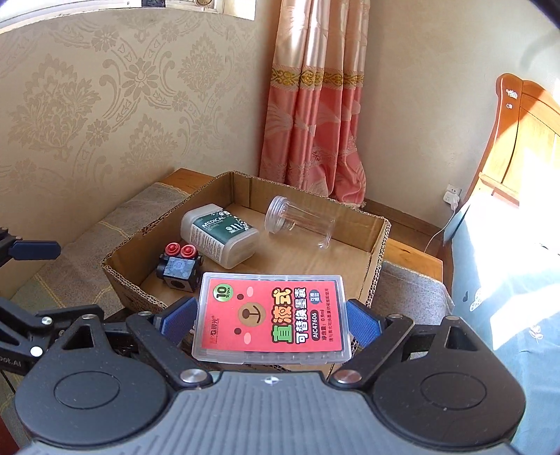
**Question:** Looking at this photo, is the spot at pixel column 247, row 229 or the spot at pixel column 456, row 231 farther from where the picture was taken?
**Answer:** Of the pair the spot at pixel column 247, row 229 and the spot at pixel column 456, row 231, the one farther out is the spot at pixel column 456, row 231.

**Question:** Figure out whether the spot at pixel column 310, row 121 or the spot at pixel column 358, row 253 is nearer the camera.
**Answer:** Comparing how far the spot at pixel column 358, row 253 and the spot at pixel column 310, row 121 are from the camera, the nearer is the spot at pixel column 358, row 253.

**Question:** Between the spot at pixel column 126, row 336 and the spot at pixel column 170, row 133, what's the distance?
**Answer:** The actual distance between the spot at pixel column 126, row 336 and the spot at pixel column 170, row 133 is close to 0.516 meters.

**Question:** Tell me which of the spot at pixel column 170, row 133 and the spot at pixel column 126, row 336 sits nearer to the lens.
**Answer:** Between the spot at pixel column 170, row 133 and the spot at pixel column 126, row 336, the one that comes first in depth is the spot at pixel column 126, row 336.

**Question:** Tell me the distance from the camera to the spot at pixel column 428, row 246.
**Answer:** Along the camera's viewing axis, the spot at pixel column 428, row 246 is 1.228 meters out.

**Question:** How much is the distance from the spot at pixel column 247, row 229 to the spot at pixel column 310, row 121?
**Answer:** The spot at pixel column 247, row 229 and the spot at pixel column 310, row 121 are 0.625 meters apart.

